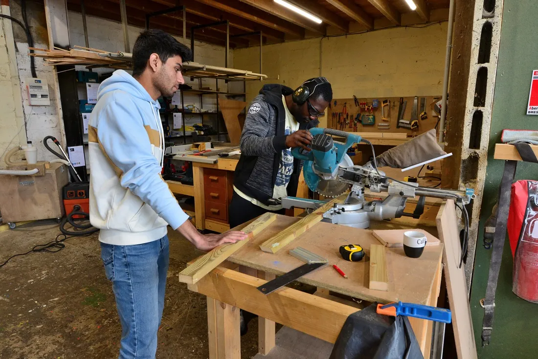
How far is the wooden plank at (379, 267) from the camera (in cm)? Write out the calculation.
Endpoints: (378, 245), (378, 290)
True size: about 11.8 cm
Apparent size = 290 - 245 = 45 px
Focal length: about 330 px
Depth = focal length * true size / apparent size = 330 * 11.8 / 45 = 86.5 cm
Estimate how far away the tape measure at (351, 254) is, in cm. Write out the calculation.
Endpoints: (339, 252), (364, 252)
True size: about 7.4 cm
Apparent size = 364 - 339 = 25 px
Depth = focal length * true size / apparent size = 330 * 7.4 / 25 = 97.7 cm
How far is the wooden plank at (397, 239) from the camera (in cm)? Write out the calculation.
Endpoints: (377, 239), (437, 238)
True size: about 19.5 cm
Apparent size = sqrt((437 - 377)^2 + (239 - 238)^2) = 60 px
Depth = focal length * true size / apparent size = 330 * 19.5 / 60 = 107.2 cm
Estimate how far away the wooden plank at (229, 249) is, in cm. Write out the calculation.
Endpoints: (181, 282), (271, 213)
True size: about 32.5 cm
Apparent size = sqrt((271 - 181)^2 + (282 - 213)^2) = 113 px
Depth = focal length * true size / apparent size = 330 * 32.5 / 113 = 94.9 cm
